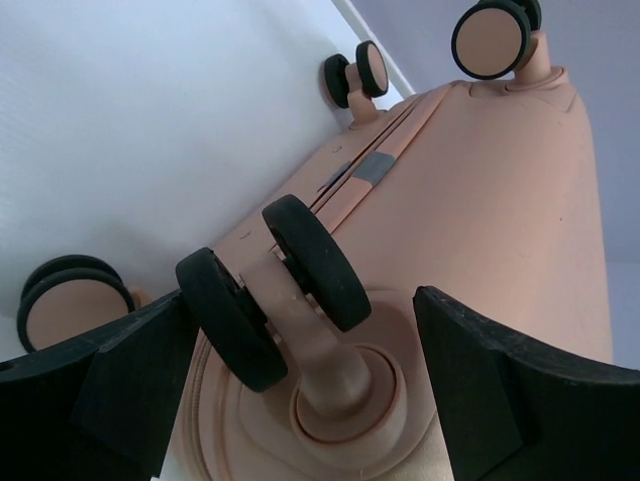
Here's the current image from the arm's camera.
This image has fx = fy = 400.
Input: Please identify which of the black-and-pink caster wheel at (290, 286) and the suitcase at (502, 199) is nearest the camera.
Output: That would be the black-and-pink caster wheel.
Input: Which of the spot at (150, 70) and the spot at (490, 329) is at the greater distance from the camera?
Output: The spot at (150, 70) sits farther back.
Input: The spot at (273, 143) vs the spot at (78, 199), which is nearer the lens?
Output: The spot at (78, 199), by the look of it.
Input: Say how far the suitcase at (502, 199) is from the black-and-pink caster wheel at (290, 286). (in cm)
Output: About 13.7 centimetres, straight-line.
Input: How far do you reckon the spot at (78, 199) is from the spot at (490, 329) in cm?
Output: Estimated: 23.1 centimetres.
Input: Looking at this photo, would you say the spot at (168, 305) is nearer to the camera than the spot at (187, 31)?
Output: yes
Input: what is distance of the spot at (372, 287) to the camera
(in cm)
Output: Roughly 17.4 centimetres from the viewpoint.
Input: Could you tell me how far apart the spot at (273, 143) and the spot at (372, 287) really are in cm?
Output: Just about 20.9 centimetres.
